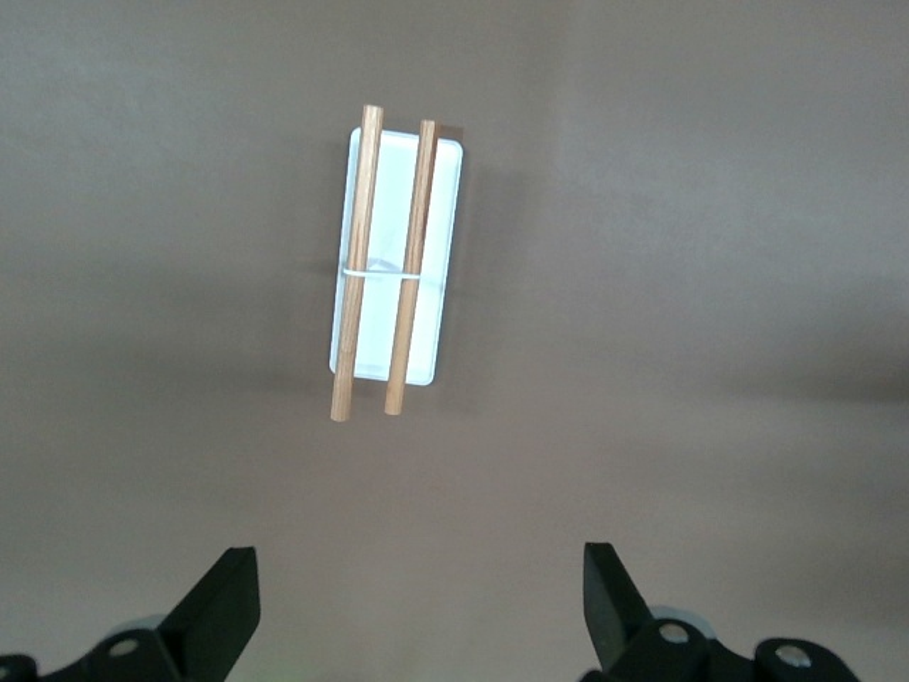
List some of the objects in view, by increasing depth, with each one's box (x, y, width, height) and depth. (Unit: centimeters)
1. wooden stick: [331, 105, 52, 317], 38.6 cm
2. wooden stick: [385, 121, 54, 294], 41.9 cm
3. white plastic tray: [330, 128, 133, 257], 51.4 cm

